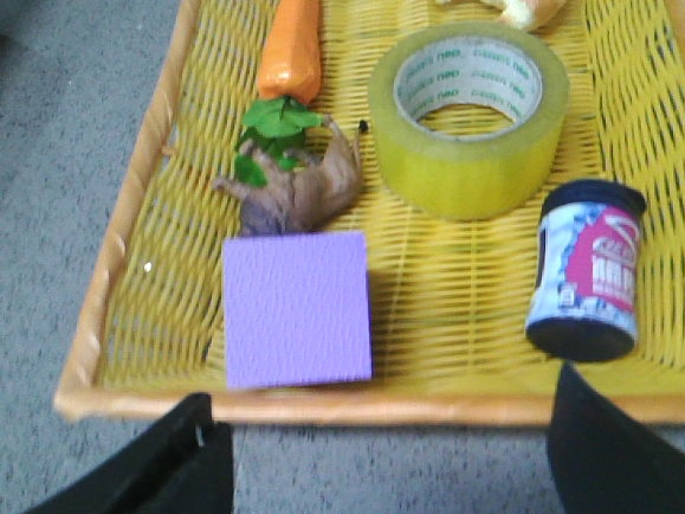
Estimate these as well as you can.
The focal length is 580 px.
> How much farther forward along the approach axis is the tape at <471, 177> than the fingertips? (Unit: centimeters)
It's 20.5 centimeters.
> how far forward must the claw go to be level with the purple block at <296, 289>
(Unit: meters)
Close to 0.126 meters.
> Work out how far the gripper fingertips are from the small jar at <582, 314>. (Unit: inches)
About 6.2 inches.
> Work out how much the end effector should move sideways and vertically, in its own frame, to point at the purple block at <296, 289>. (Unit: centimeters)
Move the gripper 3.7 centimeters to the left and 2.2 centimeters down.
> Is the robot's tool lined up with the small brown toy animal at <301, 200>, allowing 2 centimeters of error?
nope
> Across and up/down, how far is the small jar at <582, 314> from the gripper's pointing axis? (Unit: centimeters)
The in-plane displacement from the gripper axis to the small jar at <582, 314> amounts to 8.4 centimeters to the right and 3.4 centimeters down.
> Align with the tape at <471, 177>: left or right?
Should be right.
